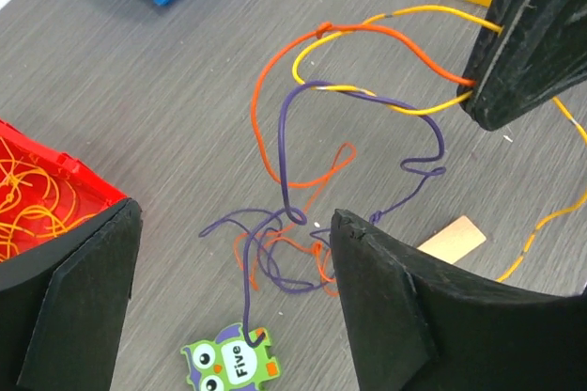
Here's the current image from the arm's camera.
(1) If I wanted my jaws lined up with the small green toy, how far would I slide sideways?
Solution: Left: 6 mm
(2) Give the lateral move that would center the gripper on the wooden block at (460, 236).
Solution: Right: 175 mm
(3) How far is the wooden block at (460, 236) beyond where the jaws currently end, along the gripper axis?
Solution: 80 mm
